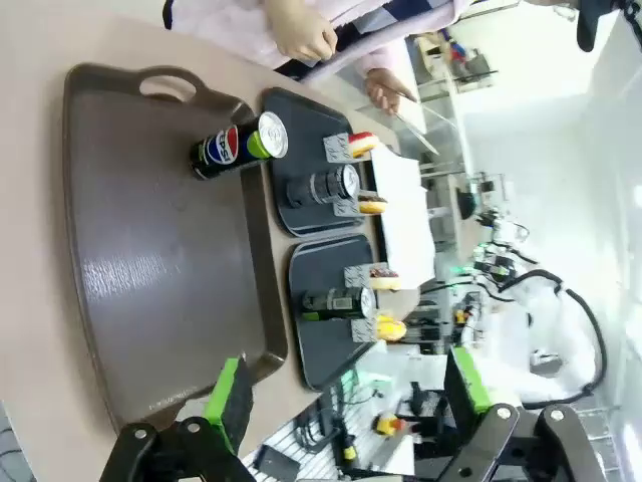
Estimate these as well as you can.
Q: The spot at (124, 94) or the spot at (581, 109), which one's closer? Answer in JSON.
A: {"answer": "spot at (124, 94)"}
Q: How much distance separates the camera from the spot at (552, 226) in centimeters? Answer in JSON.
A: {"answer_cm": 408.1}
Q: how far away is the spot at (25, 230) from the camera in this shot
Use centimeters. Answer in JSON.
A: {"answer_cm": 24.7}
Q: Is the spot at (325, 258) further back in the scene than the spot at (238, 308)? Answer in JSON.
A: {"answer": true}
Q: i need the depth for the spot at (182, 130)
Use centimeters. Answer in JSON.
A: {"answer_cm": 41.6}
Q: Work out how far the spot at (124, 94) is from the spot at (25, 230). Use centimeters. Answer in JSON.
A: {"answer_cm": 18.7}
